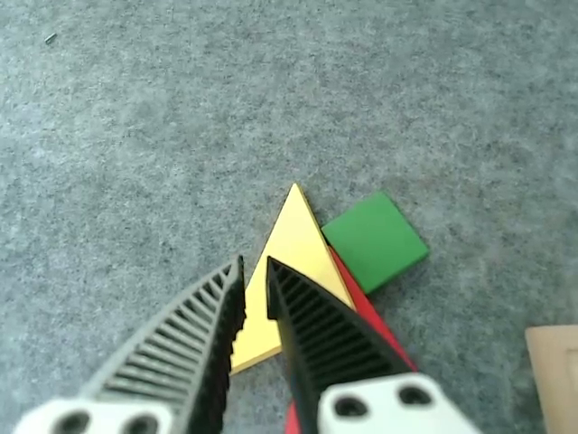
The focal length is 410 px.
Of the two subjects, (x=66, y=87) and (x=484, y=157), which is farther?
(x=66, y=87)

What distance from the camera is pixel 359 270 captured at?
17.7 centimetres

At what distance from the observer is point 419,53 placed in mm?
227

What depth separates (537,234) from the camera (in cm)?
18.4

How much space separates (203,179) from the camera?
21.1cm

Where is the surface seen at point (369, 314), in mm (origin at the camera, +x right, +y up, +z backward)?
(34, -40, -170)

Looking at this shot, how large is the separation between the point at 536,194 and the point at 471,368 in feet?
0.283

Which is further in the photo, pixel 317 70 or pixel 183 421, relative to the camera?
pixel 317 70

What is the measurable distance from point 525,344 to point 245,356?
115mm

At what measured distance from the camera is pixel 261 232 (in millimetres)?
198

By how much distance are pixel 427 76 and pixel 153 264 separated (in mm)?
173

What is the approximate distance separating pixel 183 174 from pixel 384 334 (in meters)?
0.126

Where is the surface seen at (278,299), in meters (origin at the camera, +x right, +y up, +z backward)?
(-0.002, -0.023, -0.116)

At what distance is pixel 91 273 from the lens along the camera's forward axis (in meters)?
0.199

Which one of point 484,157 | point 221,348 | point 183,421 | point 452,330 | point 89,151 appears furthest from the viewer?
point 89,151

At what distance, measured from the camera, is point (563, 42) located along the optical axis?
8.70 inches

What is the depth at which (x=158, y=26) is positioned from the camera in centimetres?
25.4

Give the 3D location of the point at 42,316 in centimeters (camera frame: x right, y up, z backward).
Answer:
(-11.5, -4.6, -19.3)

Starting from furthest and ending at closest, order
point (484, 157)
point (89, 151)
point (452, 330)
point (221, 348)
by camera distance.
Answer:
point (89, 151)
point (484, 157)
point (452, 330)
point (221, 348)

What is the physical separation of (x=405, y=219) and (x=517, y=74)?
0.107 m

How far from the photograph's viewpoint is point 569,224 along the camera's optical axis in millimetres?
185

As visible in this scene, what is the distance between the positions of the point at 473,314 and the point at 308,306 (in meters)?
0.102

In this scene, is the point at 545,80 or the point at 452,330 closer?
the point at 452,330
